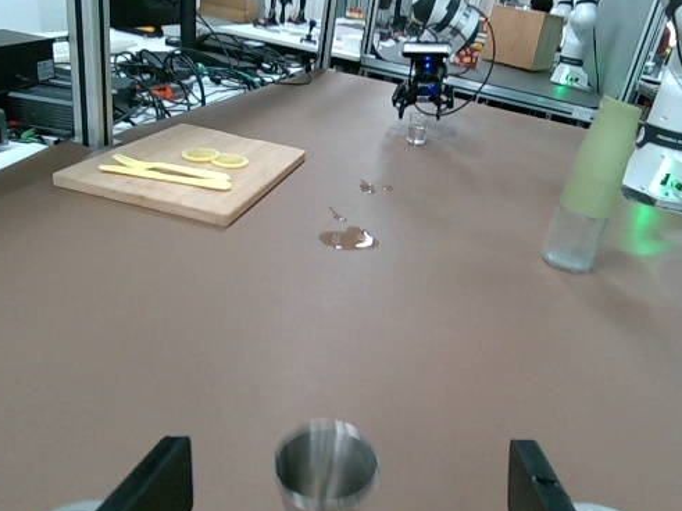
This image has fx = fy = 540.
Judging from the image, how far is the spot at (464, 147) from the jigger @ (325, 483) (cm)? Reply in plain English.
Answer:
The Euclidean distance from the spot at (464, 147) to the jigger @ (325, 483) measures 109.1 cm.
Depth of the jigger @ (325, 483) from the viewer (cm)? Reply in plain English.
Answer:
In this image, the depth of the jigger @ (325, 483) is roughly 26.0 cm.
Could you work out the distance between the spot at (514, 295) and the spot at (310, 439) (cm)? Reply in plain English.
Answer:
Straight-line distance, the spot at (514, 295) to the spot at (310, 439): 45.1 cm.
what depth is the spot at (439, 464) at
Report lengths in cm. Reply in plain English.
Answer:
The camera's distance to the spot at (439, 464) comes out to 39.8 cm.
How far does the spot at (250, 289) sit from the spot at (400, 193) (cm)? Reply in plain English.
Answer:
Straight-line distance, the spot at (400, 193) to the spot at (250, 289): 40.6 cm.
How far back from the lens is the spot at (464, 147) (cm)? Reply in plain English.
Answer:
The camera is separated from the spot at (464, 147) by 124.5 cm.
